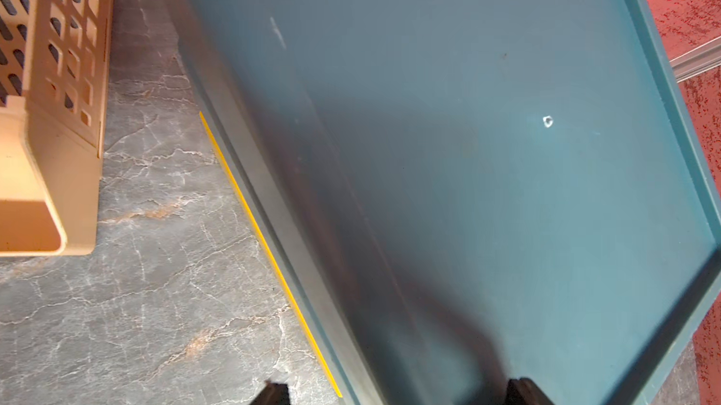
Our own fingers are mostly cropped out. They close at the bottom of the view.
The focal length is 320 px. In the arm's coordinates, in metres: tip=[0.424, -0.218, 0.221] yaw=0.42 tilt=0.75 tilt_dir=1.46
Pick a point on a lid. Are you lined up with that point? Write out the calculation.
Lid: pixel (489, 127)
Going straight down, the gripper lands at: (398, 396)
Error right in the image ≈ 0.027 m
Error up in the image ≈ 0.078 m
Image right, in the arm's axes = (cos(yaw), sin(yaw)) = (cos(0.42), sin(0.42)) = (0.913, 0.408)
Image up, in the arm's axes = (-sin(yaw), cos(yaw)) = (-0.408, 0.913)
Move = error right × image right + error up × image up = 0.027 × (0.913, 0.408) + 0.078 × (-0.408, 0.913) = (-0.007, 0.082) m
Goal = tip + move = (0.424, -0.218) + (-0.007, 0.082) = (0.417, -0.136) m
Length of the move = √((-0.007)² + 0.082²) = 0.082 m
Lined up (within 0.02 m)? 0.082 ≥ 0.02, so no
